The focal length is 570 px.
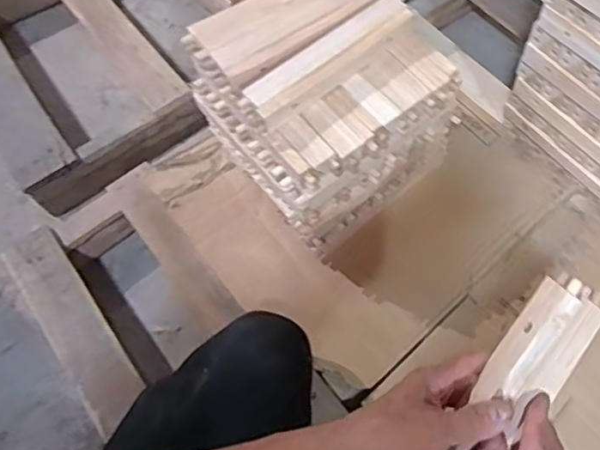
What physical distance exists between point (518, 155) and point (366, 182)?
30.4 cm

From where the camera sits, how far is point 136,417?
699 millimetres

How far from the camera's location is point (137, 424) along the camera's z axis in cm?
68.8

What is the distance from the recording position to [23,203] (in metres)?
1.143

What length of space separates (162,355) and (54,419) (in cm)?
16.4

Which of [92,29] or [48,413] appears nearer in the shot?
[48,413]

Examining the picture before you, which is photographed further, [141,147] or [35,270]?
[141,147]

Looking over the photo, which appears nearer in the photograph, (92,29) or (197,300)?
(197,300)

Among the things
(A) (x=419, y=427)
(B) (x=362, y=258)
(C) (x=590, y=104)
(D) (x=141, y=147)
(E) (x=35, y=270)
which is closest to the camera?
(A) (x=419, y=427)

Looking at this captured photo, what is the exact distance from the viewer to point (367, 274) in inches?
34.91

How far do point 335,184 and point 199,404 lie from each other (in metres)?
0.286

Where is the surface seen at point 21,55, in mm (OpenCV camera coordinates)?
(-556, -357, 1276)

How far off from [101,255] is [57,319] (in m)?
0.146

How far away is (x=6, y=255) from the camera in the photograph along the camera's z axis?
40.32 inches

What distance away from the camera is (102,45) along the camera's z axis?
1.200 m

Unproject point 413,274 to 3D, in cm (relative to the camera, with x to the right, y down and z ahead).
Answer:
(17.4, 7.3, 86.9)

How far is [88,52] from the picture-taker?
1.309m

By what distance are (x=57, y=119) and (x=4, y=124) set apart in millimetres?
106

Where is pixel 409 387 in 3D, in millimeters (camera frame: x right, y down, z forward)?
(93, 130, 486)

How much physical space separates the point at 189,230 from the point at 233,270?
0.342ft

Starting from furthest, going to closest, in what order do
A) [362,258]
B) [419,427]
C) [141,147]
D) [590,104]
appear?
1. [141,147]
2. [362,258]
3. [590,104]
4. [419,427]

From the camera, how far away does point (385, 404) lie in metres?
0.478

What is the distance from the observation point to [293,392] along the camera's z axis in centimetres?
77.2
